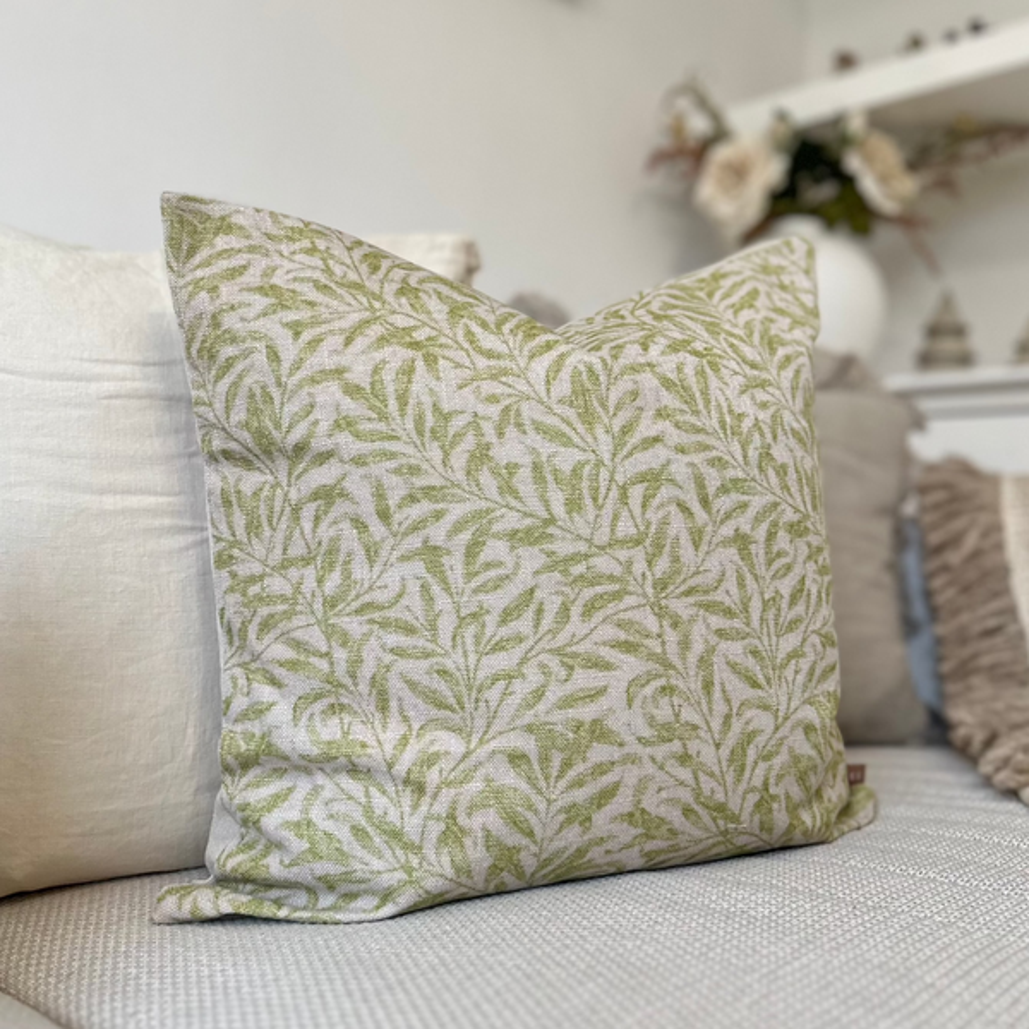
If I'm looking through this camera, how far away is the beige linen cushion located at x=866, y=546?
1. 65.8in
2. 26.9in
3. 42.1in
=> 1
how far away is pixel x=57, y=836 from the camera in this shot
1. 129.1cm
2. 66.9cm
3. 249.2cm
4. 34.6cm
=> 1
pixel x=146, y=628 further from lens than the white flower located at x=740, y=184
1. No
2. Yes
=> 1
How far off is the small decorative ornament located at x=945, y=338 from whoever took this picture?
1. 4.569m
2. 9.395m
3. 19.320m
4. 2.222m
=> 4
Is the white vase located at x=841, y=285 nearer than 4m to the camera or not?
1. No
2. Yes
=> 2
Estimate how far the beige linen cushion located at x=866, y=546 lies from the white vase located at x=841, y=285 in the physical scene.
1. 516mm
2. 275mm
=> 1
